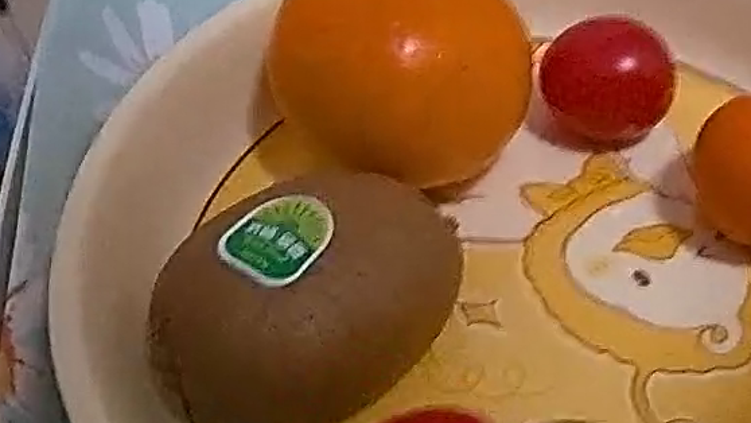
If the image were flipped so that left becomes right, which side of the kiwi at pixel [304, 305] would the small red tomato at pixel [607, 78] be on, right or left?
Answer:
Left.
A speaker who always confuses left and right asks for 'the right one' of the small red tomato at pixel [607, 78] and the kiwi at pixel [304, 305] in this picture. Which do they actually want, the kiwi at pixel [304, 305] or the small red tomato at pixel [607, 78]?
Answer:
The kiwi.
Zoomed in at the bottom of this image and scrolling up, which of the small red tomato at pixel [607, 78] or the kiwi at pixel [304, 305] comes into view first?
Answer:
The kiwi.
